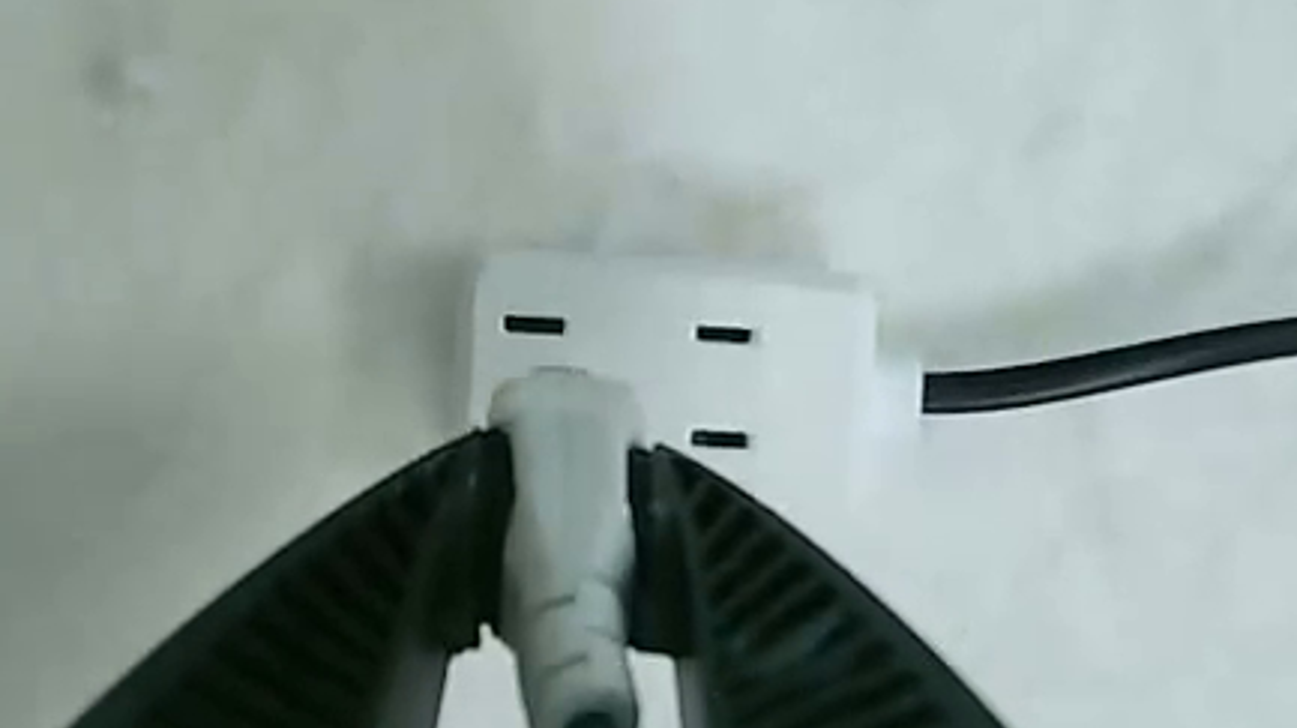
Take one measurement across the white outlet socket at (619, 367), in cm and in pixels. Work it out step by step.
Actual size ≈ 4.8 cm
Edges: (471, 345), (865, 404)
Size in pixels = sqrt((865 - 471)^2 + (404 - 345)^2) = 398 px
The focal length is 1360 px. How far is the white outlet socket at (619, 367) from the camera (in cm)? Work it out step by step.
Depth = focal length * actual size / size in pixels = 1360 * 4.8 / 398 = 16.4 cm
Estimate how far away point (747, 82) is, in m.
0.173
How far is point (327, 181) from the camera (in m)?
0.171
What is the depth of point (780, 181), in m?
0.174
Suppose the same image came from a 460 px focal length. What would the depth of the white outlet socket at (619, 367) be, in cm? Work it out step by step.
Depth = focal length * actual size / size in pixels = 460 * 4.8 / 398 = 5.5 cm
